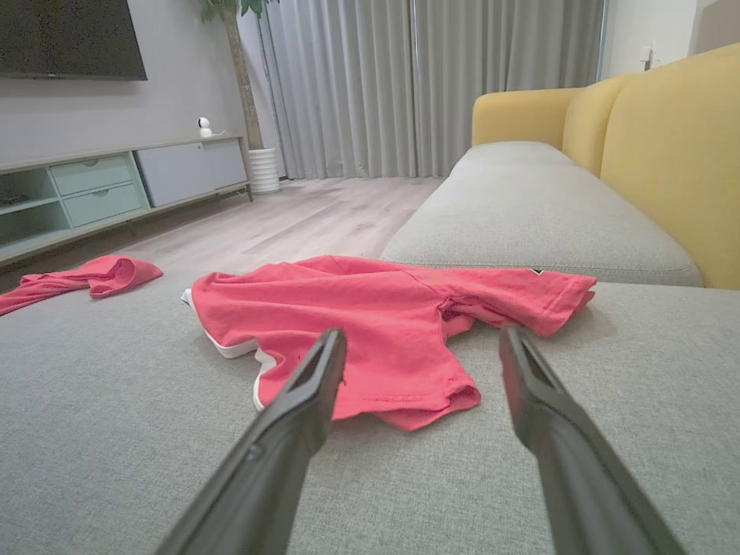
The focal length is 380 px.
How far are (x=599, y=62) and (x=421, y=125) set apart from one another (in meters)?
1.539

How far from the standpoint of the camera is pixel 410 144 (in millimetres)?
3703

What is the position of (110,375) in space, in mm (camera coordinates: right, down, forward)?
(-218, 83, 339)

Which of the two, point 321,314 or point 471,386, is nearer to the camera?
point 471,386

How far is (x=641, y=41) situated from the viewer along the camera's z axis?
191.8 centimetres

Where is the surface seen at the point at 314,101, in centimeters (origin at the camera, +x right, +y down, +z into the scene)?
(-52.2, -168.4, 386.8)

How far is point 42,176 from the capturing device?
6.182 ft

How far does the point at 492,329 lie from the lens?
0.321m

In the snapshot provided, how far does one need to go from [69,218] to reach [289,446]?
237.7 cm

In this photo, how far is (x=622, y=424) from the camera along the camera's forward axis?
212 millimetres

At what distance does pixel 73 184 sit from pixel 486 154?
200.6 cm

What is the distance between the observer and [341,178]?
4029 millimetres

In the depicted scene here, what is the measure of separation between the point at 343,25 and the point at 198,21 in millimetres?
1176

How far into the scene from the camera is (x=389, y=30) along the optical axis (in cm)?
341.7

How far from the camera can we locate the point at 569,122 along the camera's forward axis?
2188 mm

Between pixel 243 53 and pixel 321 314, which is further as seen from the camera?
pixel 243 53

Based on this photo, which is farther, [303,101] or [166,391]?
[303,101]
